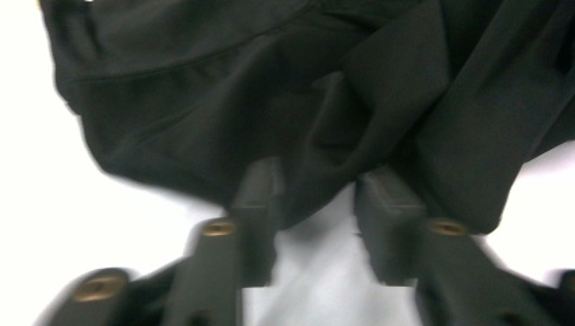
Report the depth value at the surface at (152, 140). It's about 142 millimeters away.
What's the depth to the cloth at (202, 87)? Roughly 164 millimeters from the viewpoint.
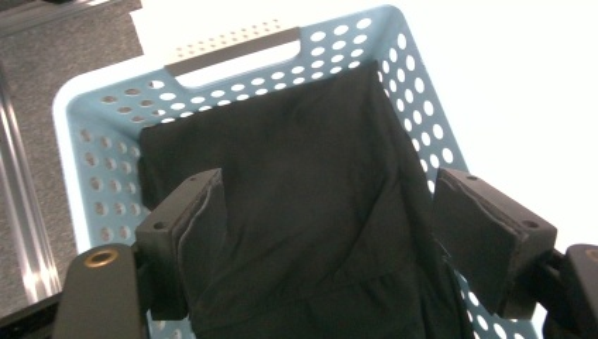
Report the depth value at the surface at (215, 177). It's about 96 millimeters away.
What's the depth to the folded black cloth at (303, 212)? Roughly 228 millimeters from the viewpoint.
